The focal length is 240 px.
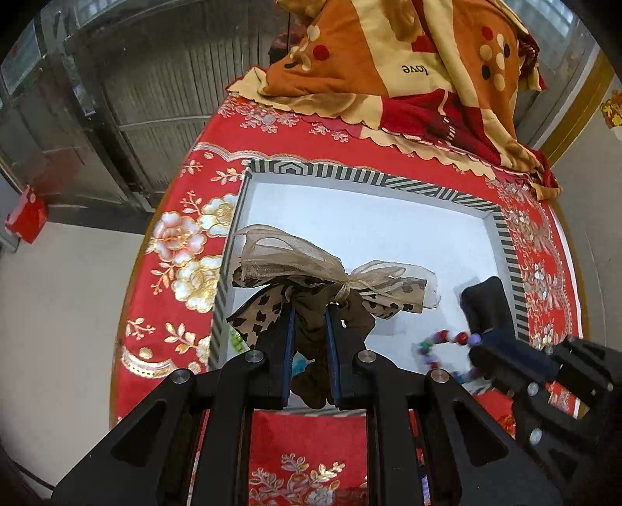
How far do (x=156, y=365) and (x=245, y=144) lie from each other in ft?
0.939

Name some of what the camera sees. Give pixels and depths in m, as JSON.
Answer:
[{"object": "bow scrunchie", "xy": [311, 273], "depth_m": 0.118}]

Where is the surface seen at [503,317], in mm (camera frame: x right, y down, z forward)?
(208, 67, 186)

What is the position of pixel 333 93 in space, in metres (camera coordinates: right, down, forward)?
(0.042, -0.266, 0.330)

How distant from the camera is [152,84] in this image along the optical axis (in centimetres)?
50.2

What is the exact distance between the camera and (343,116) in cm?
32.8

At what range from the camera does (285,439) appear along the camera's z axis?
0.162m

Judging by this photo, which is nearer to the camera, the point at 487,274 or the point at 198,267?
the point at 198,267

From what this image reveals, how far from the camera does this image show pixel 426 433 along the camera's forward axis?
51mm

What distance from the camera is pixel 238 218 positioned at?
21.4cm

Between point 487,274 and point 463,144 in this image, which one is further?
point 463,144

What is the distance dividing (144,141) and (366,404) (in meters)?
1.082

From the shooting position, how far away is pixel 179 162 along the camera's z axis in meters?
0.853

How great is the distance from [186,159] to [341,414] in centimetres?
32.0

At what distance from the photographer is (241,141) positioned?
296 millimetres

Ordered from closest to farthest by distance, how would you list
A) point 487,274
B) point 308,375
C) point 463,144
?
point 308,375 < point 487,274 < point 463,144

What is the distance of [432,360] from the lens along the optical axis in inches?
7.75

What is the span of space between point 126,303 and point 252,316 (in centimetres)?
16.1
